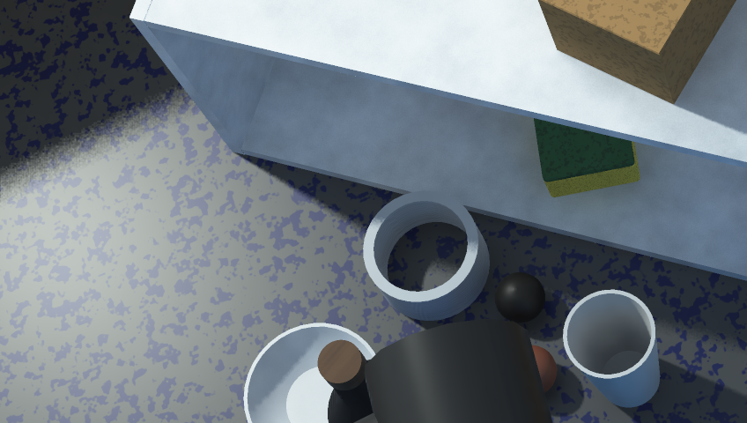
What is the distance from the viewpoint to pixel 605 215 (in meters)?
1.812

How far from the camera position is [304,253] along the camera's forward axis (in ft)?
6.150

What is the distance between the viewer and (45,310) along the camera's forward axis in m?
1.912

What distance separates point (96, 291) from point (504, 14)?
483mm

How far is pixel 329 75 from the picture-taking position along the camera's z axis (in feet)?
6.279

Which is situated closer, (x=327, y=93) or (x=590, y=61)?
(x=590, y=61)

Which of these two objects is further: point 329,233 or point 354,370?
point 329,233

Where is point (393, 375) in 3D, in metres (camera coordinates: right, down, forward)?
(0.011, 0.092, 1.276)

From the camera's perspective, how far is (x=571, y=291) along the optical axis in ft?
5.933

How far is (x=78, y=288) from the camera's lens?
191.2 centimetres

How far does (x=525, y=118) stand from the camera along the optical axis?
73.14 inches

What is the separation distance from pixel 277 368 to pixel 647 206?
322 millimetres

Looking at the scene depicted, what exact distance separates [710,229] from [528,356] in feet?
1.738

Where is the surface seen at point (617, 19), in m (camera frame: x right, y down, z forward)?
(0.160, -0.126, 1.499)

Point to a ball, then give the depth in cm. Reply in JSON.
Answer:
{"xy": [520, 297], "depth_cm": 177.6}

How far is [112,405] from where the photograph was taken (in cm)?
186.6

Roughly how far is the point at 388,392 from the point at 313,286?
588mm

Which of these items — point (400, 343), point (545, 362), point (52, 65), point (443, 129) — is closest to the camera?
point (400, 343)
